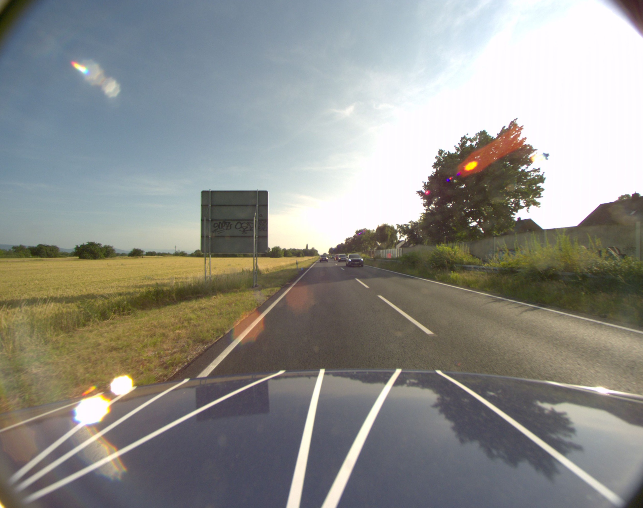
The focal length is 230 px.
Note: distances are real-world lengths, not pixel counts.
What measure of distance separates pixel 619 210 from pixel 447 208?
24.9 metres

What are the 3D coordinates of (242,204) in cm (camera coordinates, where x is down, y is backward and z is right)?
(-268, -1172, -417)

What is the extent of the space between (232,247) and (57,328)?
6571mm

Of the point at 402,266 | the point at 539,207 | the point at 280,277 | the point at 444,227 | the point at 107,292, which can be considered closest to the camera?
the point at 107,292

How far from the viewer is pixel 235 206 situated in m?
11.7

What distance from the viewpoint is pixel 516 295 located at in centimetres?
782

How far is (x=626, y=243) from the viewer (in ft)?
50.1

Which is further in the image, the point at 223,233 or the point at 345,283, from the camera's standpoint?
the point at 345,283

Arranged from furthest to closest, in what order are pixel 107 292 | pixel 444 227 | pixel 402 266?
pixel 444 227
pixel 402 266
pixel 107 292

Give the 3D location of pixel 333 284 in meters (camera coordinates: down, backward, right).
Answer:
(1.54, -12.25, 0.57)

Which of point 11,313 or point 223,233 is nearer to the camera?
point 11,313

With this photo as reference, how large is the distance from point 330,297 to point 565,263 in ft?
26.6

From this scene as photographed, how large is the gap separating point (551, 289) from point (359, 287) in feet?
22.4

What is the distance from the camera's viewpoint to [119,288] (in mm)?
12024

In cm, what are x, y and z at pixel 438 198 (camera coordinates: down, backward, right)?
(-925, -3600, 1841)

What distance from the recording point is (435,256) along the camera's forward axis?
15173mm

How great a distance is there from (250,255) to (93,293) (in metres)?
7.33

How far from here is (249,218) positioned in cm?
1171

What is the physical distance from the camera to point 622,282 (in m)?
6.10

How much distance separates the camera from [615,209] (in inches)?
1359

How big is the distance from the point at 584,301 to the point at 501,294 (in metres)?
2.35

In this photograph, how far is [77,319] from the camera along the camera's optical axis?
692 cm

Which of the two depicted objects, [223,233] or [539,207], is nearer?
[223,233]
